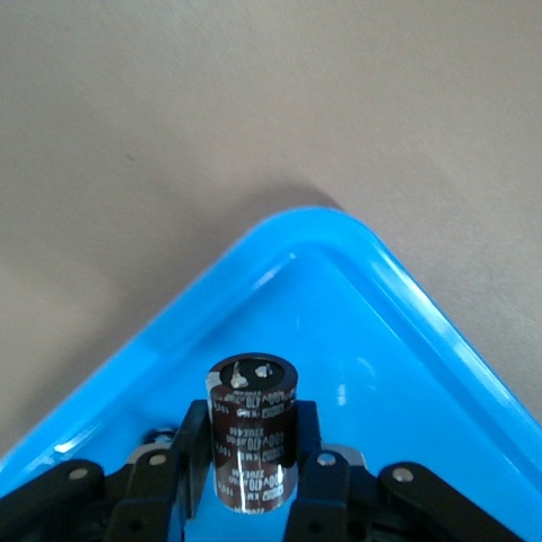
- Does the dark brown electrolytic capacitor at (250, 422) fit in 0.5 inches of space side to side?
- No.
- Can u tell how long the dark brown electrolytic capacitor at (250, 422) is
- Around 2.0 inches, longest side.
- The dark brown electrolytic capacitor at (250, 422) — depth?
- The depth is 5.2 inches.
